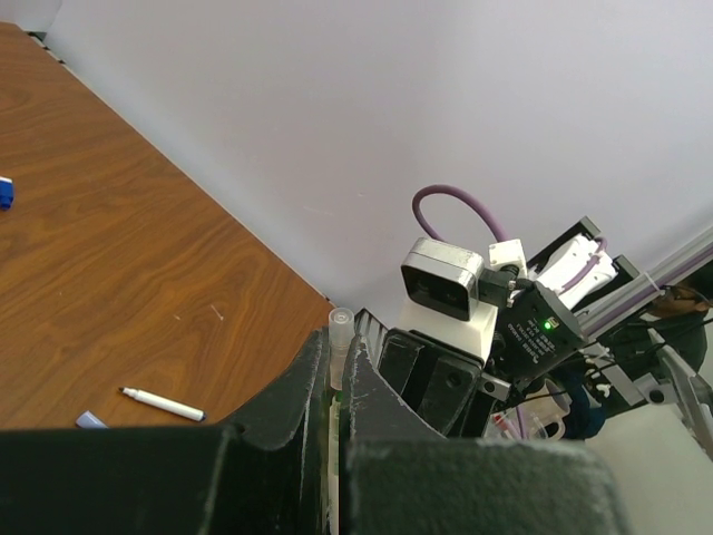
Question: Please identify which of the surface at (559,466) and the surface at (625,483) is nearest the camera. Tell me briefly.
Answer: Looks like the surface at (559,466).

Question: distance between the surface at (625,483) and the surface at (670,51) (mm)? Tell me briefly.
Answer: Around 2552mm.

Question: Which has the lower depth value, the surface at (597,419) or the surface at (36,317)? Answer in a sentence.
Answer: The closer one is the surface at (36,317).

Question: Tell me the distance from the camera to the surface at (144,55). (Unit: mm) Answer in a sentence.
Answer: It's about 729mm away.

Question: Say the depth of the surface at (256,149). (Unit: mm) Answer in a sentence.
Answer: The depth is 763mm.

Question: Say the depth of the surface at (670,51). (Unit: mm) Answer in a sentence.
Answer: I'd say 600mm.

